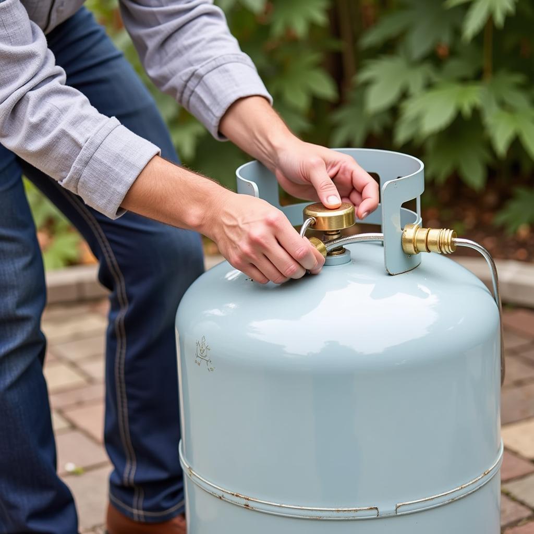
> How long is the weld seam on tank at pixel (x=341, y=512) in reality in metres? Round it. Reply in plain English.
Physically, the weld seam on tank at pixel (x=341, y=512) is about 0.3 m in length.
